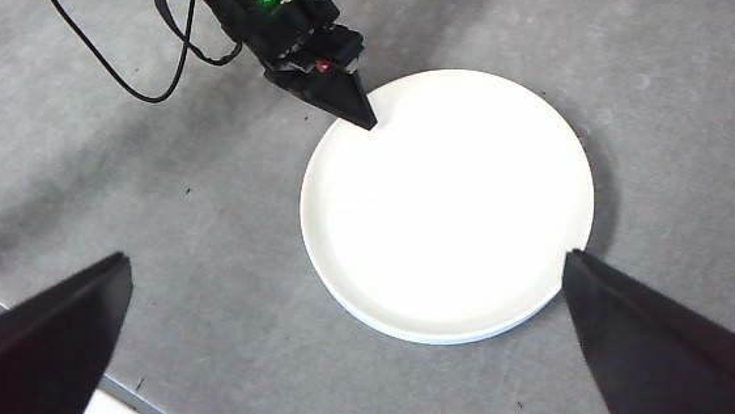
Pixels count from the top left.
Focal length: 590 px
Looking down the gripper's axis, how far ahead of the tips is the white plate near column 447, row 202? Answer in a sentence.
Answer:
The fingertips would come level with the white plate near column 447, row 202 after a forward move of 286 millimeters.
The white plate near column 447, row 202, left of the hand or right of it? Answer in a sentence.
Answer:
In this image, the white plate near column 447, row 202 sits on the gripper's right.
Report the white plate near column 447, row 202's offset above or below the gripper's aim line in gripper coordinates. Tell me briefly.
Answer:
The gripper should go 139 millimeters down.
